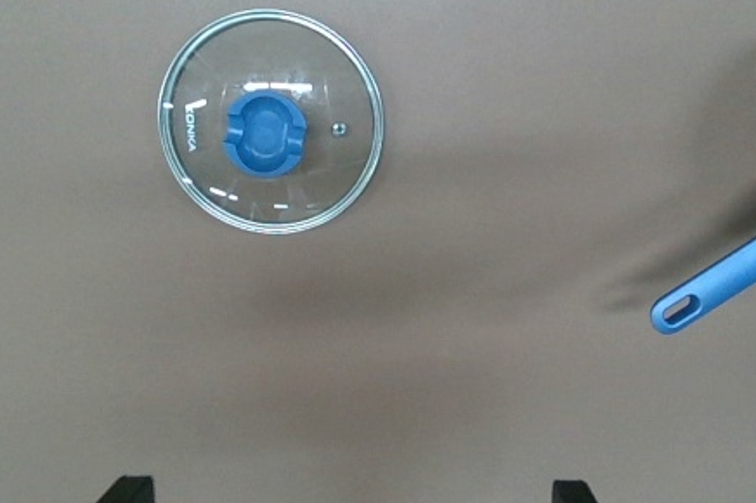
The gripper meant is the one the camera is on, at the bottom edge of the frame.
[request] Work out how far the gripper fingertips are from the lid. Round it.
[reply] Roughly 35 cm.
